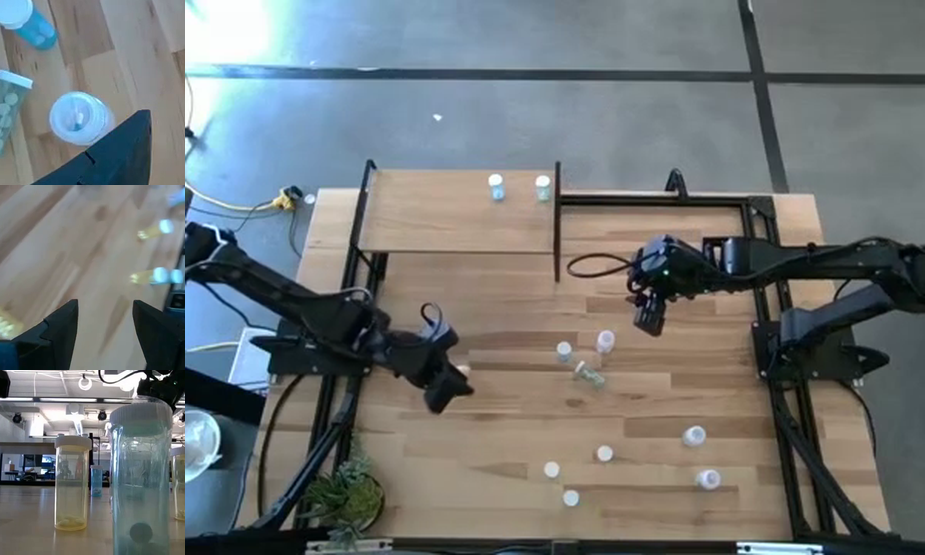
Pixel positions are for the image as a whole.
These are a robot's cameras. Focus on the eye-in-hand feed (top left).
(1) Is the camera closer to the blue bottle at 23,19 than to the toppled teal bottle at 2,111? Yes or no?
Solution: Yes
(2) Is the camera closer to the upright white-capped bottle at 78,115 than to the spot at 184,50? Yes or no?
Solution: Yes
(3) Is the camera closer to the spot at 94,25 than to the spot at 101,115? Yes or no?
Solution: No
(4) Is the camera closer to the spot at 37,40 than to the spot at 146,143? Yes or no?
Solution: No
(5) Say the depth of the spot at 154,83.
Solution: About 268 millimetres.
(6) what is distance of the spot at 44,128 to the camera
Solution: 281 millimetres.
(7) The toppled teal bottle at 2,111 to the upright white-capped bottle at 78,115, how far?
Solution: Straight line: 88 millimetres.
